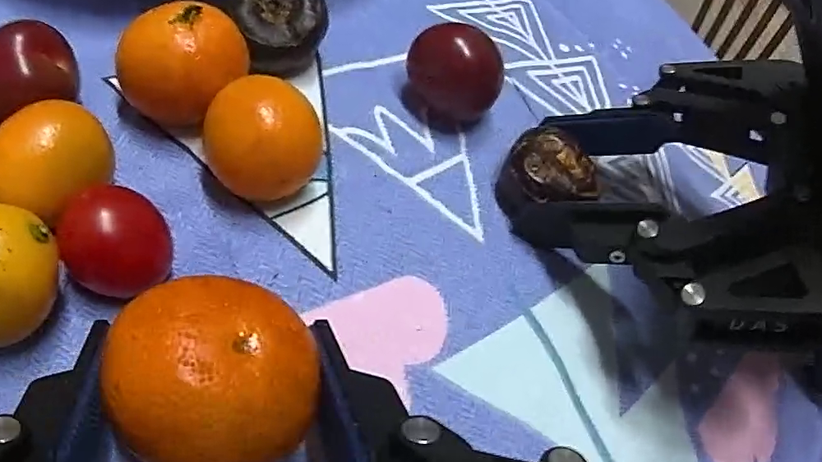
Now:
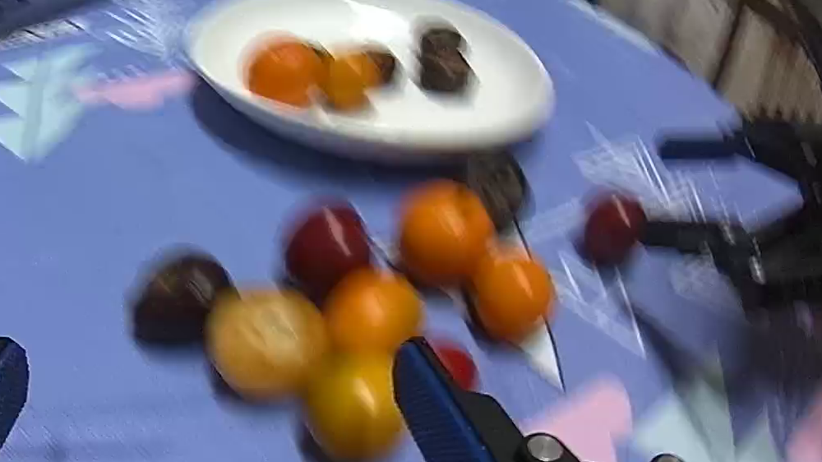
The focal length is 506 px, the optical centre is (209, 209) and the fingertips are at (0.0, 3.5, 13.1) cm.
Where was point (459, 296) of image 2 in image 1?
[199, 146]
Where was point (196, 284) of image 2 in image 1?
out of view
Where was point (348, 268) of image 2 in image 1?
[32, 97]
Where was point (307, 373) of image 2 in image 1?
out of view
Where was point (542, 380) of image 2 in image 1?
[304, 265]
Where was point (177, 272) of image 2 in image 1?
out of view
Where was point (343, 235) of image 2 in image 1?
[24, 56]
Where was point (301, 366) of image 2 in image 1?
out of view
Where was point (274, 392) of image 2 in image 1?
out of view
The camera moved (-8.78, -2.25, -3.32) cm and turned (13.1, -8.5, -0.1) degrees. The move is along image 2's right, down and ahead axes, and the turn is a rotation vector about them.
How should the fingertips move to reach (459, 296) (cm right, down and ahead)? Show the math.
In image 1: (199, 146)
Lens distortion: too large to triangulate
Estimated depth ≈ 20.3 cm
Right of the camera ≈ 11.1 cm
Down from the camera ≈ 3.8 cm
Offset = (right, down, depth) − fingertips = (11.1, 3.8, 20.3) − (0.0, 3.5, 13.1) = (11.1, 0.3, 7.2) cm
Between the fingers? no
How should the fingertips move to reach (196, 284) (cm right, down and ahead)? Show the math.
In image 1: out of view, so can't triangulate
Estimated depth ≈ 19.3 cm
Right of the camera = (x − centre x) × depth ÷ focal length = (196 − 209) × 19.3 ÷ 506 = -0.5 cm
Down from the camera = (y − centre y) × depth ÷ focal length = (284 − 209) × 19.3 ÷ 506 = 2.9 cm
Offset = (right, down, depth) − fingertips = (-0.5, 2.9, 19.3) − (0.0, 3.5, 13.1) = (-0.5, -0.6, 6.2) cm
Between the fingers? no
